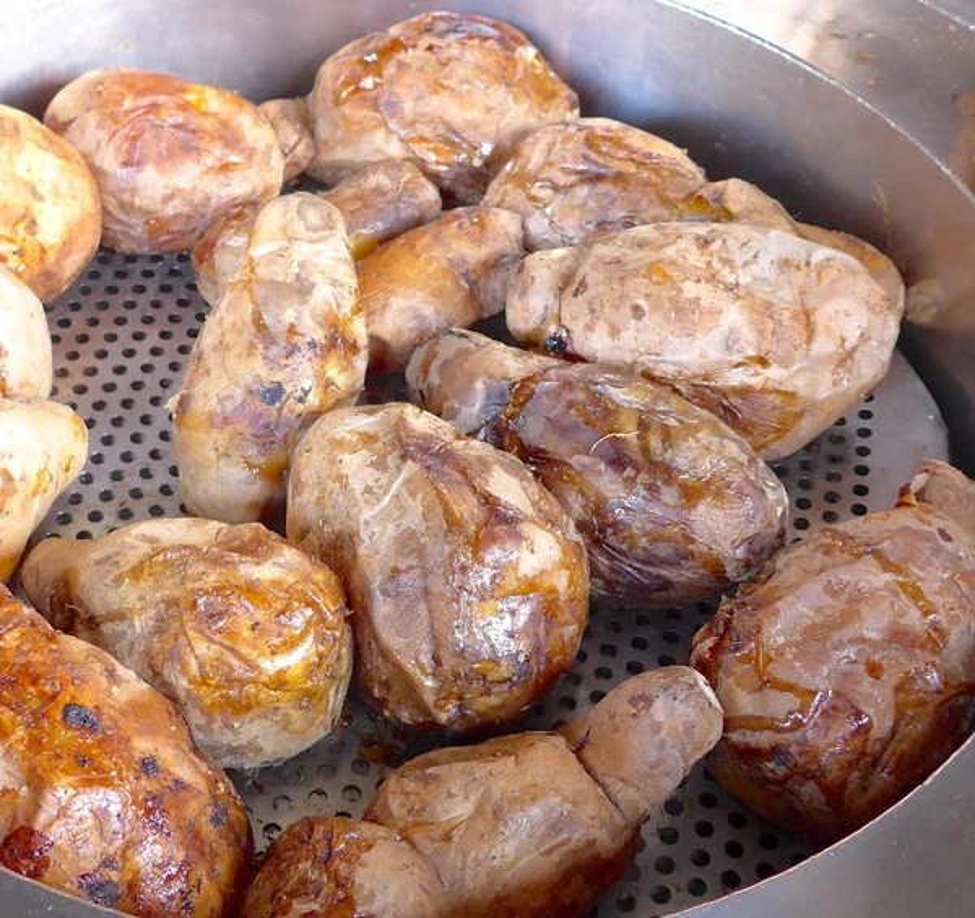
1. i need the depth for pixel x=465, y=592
The camera is separated from pixel x=465, y=592 by 51.2 centimetres.
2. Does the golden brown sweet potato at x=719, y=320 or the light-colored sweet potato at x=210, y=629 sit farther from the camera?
Out of the golden brown sweet potato at x=719, y=320 and the light-colored sweet potato at x=210, y=629, the one further from the camera is the golden brown sweet potato.
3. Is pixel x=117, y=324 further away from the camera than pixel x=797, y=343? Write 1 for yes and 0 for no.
1
